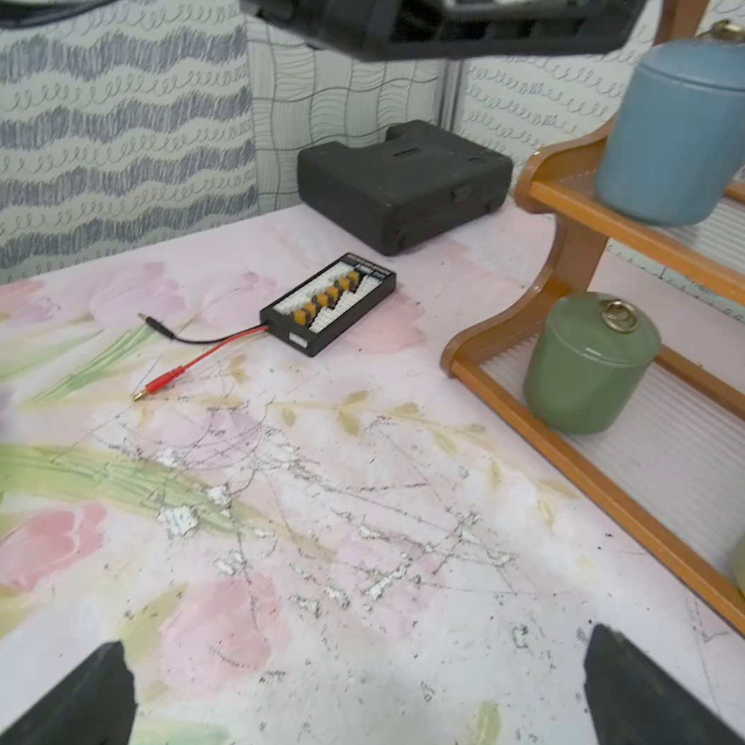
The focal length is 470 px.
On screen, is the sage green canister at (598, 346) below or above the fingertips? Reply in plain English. In the picture, the sage green canister at (598, 346) is above the fingertips.
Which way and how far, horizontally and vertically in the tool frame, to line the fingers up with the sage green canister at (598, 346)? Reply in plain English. The sideways and vertical offset from the gripper's axis to the sage green canister at (598, 346) is 15.9 centimeters right and 2.5 centimeters down.
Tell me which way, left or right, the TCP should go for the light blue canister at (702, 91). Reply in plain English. With the gripper as reference, the light blue canister at (702, 91) sits to the right.
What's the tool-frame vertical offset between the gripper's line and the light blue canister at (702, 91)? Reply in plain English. The up/down move of the end effector in its own frame that lines it up with the light blue canister at (702, 91) is 11.0 centimeters up.
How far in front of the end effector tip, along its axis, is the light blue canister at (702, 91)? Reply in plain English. Along the gripper's pointing direction, the light blue canister at (702, 91) lies ahead of the fingertips by 23.1 centimeters.
